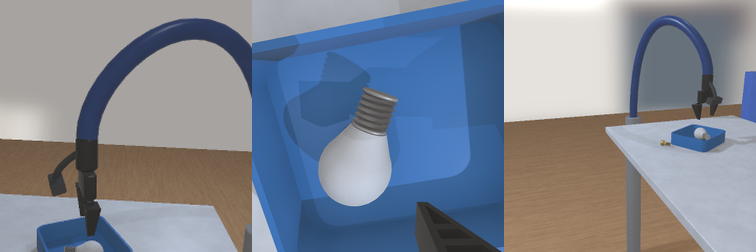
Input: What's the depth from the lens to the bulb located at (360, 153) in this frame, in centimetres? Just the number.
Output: 13
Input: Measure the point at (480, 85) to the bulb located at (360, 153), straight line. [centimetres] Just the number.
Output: 11
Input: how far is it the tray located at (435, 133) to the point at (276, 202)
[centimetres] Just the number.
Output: 13
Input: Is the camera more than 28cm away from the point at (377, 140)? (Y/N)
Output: N
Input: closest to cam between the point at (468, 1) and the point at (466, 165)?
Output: point at (468, 1)
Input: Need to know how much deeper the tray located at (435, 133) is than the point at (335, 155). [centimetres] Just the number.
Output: 4
